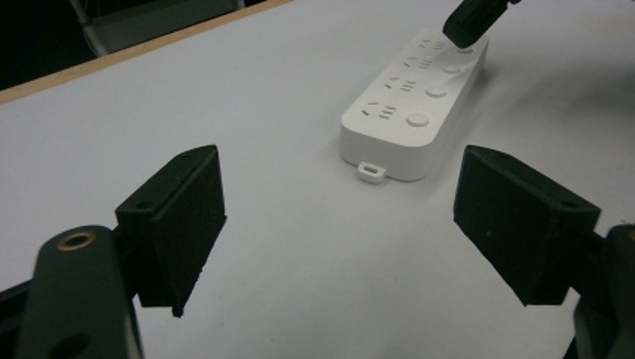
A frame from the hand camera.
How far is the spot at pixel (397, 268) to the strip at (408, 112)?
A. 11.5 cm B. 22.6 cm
A
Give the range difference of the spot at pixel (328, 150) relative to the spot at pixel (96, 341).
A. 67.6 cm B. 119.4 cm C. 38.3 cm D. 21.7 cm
D
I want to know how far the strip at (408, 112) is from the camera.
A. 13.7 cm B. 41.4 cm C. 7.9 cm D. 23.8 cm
D
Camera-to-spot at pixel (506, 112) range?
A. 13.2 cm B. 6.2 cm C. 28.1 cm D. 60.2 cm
C
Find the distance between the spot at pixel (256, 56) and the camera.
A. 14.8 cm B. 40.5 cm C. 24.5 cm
B
